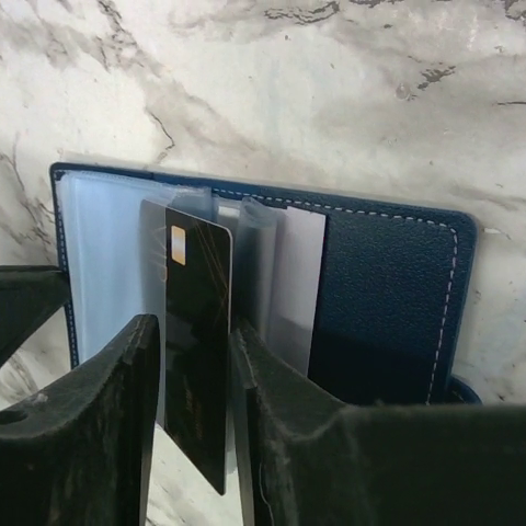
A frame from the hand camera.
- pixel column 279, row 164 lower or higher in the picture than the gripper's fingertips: higher
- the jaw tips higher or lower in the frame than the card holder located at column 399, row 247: lower
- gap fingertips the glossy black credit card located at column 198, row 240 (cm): 3
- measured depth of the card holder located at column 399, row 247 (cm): 12
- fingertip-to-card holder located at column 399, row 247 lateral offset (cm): right: 5
